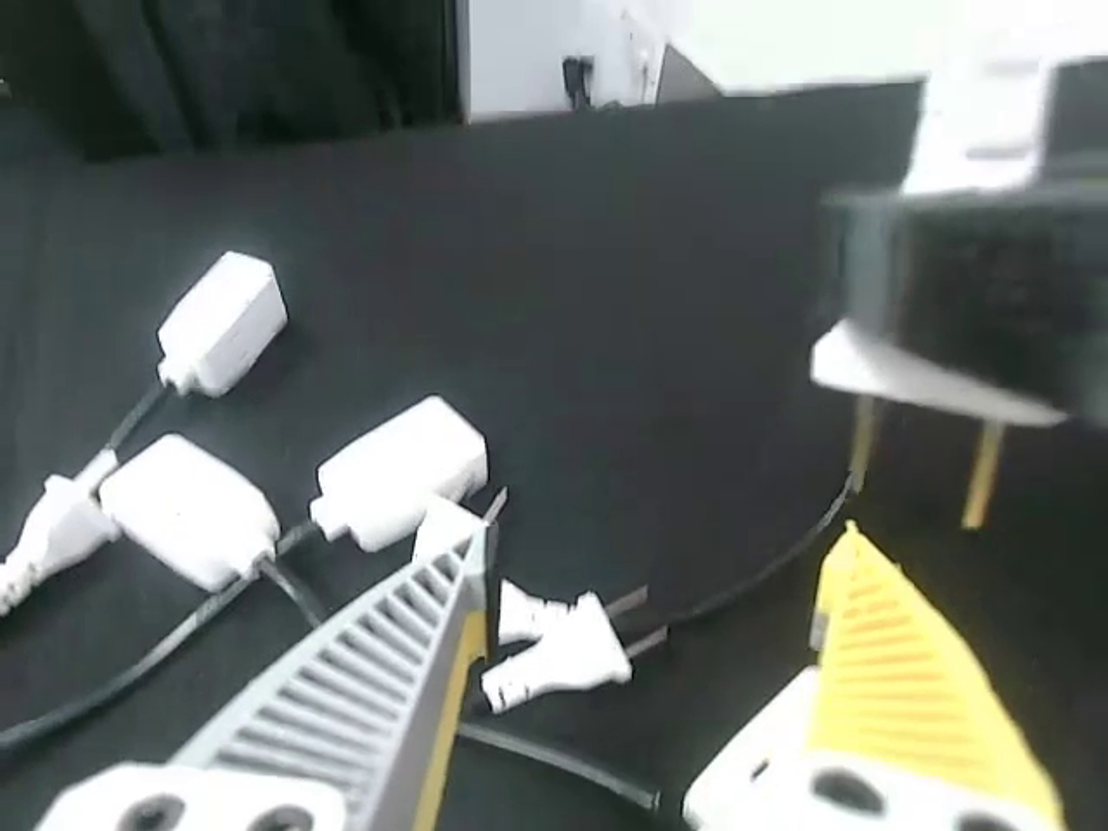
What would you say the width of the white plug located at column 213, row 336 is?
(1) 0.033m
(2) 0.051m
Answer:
(1)
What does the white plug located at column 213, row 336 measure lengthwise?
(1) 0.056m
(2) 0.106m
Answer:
(1)
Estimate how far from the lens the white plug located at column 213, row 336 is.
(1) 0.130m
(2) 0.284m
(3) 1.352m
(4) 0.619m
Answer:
(2)
